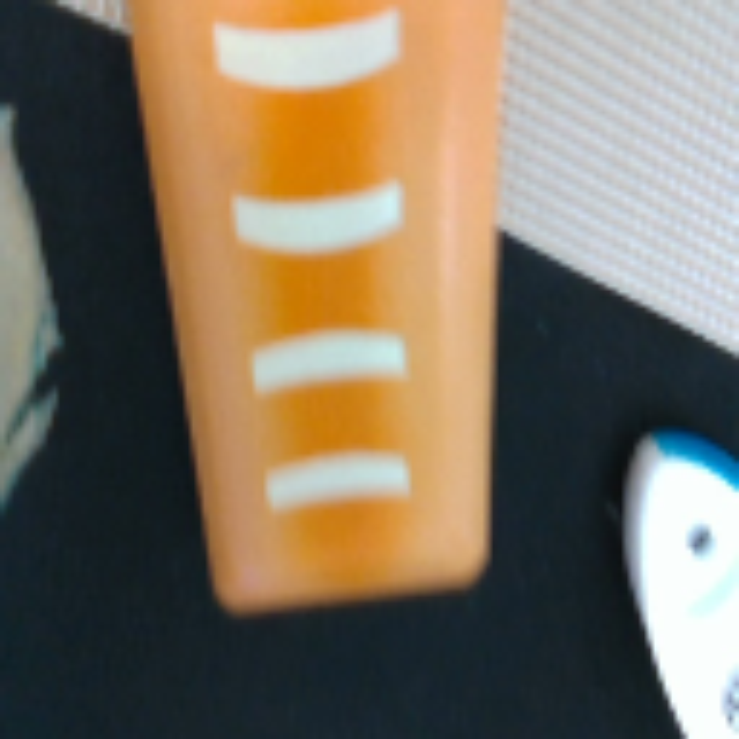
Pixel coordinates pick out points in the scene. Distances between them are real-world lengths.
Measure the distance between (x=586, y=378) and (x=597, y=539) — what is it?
2.8cm

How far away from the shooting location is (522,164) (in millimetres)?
125

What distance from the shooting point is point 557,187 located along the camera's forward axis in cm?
12.7

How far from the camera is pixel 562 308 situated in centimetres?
13.3

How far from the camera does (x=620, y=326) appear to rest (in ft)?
0.440

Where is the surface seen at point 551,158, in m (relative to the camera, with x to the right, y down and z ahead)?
(0.032, -0.029, 0.125)

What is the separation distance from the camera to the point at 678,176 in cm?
12.6

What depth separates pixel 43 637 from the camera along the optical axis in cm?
15.6

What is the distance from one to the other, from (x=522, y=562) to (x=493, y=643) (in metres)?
0.016

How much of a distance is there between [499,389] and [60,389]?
8.6 centimetres

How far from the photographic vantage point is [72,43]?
0.120 m

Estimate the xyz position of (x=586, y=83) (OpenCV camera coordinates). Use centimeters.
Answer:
(3.7, -3.8, 12.2)

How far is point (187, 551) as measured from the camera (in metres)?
0.149

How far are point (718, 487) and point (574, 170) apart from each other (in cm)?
5.4

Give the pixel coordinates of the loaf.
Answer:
[320, 291]
